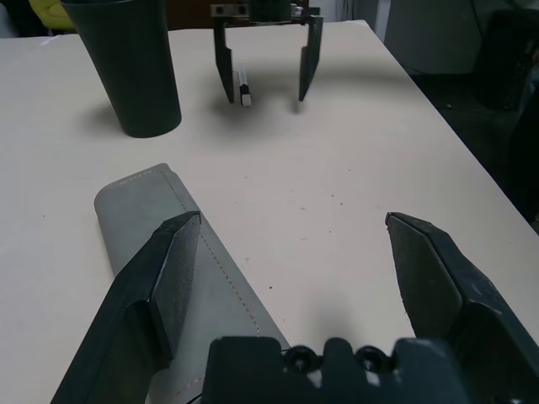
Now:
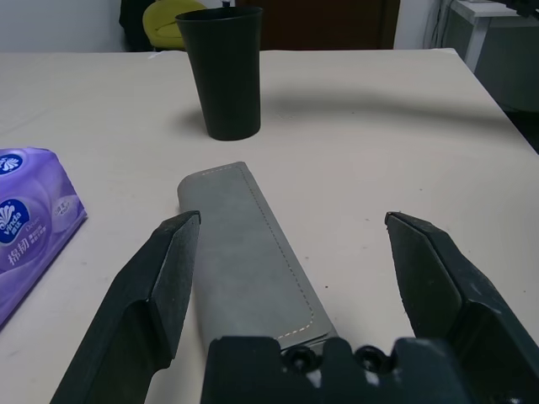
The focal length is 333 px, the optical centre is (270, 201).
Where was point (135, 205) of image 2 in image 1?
[45, 227]
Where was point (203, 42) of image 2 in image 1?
[99, 29]
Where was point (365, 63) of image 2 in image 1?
[282, 40]
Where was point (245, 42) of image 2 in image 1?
[149, 27]
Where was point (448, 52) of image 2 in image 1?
[360, 24]
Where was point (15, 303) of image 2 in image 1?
out of view
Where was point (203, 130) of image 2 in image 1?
[117, 127]
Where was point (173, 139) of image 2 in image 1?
[82, 141]
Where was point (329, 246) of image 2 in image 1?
[268, 243]
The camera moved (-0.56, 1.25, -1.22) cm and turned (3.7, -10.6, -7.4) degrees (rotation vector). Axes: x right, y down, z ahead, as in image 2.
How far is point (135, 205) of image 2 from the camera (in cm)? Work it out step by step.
Match in image 1: (45, 227)
Lens distortion: small
Corrected for the turn = (45, 227) rotated by (-3.7, 10.6, 7.4) degrees = (122, 222)
Parallax in y = 222 - 205 = 17 px
Pixels from centre = 222 - 201 = 21 px
Depth = (focal length × move down - pixels from centre × move ahead) / parallax = (333 × 1.25 - 21 × (-1.22)) / 17 = (416.25 - (-25.62)) / 17 = 441.87 / 17 = 26.0 cm
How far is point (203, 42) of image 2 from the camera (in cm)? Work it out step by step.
Match in image 1: (99, 29)
Lens distortion: small
Corrected for the turn = (99, 29) rotated by (-3.7, 10.6, 7.4) degrees = (194, 51)
Parallax in x = 194 - 203 = -9 px, too small to triangulate
Depth by eye ≈ 28.5 cm
